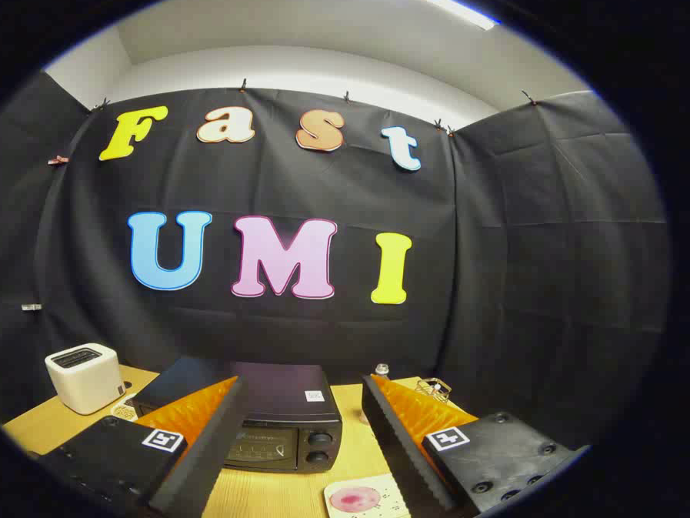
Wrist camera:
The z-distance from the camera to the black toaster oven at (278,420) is 0.276 m.
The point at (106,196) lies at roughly 0.601 m from the camera.
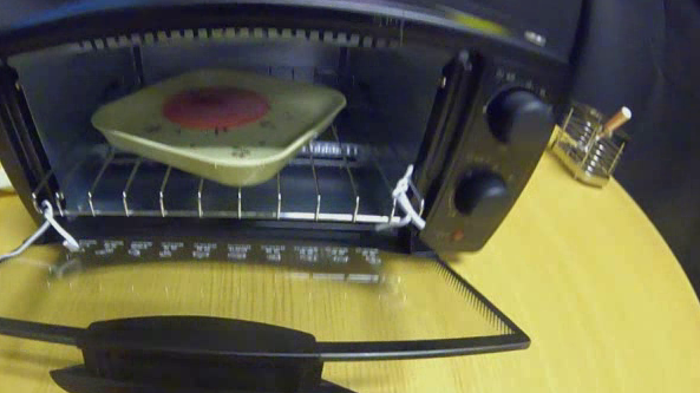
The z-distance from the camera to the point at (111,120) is 0.206 m.
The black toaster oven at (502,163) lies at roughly 0.226 m from the camera.
